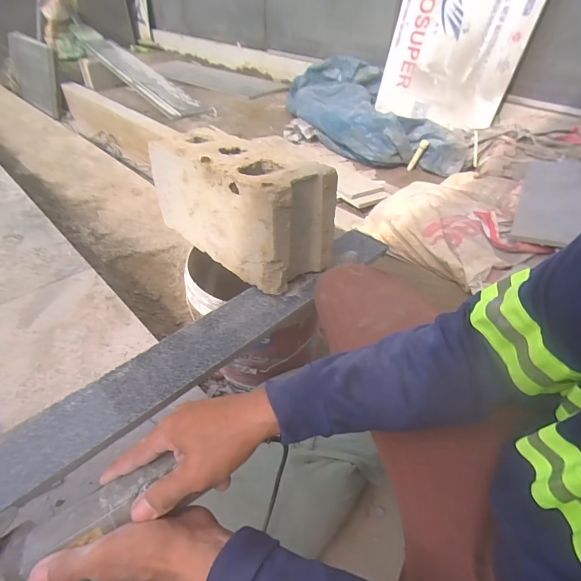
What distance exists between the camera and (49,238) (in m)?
1.14

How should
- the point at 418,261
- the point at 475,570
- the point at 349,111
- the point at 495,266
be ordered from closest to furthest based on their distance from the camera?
the point at 475,570 < the point at 495,266 < the point at 418,261 < the point at 349,111

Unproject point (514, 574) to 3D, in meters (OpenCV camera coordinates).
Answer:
(0.171, 0.217, 0.273)

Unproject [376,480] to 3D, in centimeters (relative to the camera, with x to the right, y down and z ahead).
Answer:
(15.5, 34.4, 64.8)

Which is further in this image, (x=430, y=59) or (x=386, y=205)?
(x=430, y=59)

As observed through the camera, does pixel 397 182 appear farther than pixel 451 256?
Yes

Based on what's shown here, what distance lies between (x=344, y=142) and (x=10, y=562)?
1737 mm

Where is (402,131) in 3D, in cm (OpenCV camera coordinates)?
(49.3, -70.3, 158.1)

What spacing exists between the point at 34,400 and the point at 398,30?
259.6 centimetres

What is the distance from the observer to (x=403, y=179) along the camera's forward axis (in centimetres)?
168.6

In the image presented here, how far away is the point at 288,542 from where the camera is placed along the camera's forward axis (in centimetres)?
55.8

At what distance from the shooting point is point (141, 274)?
1144 millimetres

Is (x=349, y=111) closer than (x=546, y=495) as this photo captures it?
No

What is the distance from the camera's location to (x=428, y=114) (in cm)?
215.9

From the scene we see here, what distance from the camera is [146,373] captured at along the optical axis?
0.49 metres

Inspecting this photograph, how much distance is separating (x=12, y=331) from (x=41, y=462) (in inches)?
23.40

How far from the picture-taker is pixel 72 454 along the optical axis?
410 millimetres

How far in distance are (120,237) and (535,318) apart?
4.356 ft

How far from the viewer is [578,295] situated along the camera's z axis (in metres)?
0.27

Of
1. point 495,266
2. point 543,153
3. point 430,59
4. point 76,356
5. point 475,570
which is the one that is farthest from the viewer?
point 430,59

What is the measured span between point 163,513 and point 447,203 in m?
1.30

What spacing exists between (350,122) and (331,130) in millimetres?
99

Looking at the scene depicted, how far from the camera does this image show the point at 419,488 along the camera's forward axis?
0.36 m
